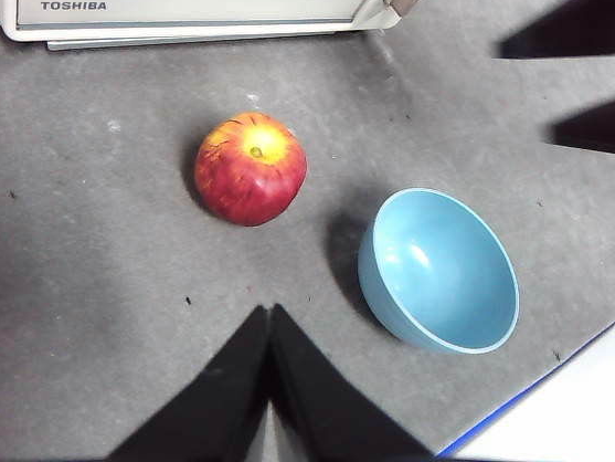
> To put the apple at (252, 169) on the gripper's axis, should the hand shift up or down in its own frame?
Down
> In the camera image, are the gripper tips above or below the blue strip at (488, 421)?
Above
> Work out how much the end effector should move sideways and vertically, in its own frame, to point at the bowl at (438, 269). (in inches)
5.3in right; 4.9in down
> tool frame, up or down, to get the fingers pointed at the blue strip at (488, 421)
Down
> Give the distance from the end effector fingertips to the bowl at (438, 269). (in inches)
12.3in
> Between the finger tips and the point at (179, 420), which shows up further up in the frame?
The finger tips
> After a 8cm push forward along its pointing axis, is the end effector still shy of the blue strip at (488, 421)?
Yep
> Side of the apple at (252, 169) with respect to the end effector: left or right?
Left
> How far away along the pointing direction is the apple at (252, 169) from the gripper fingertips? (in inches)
7.7in
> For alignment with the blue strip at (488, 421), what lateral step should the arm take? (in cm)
16.0cm right
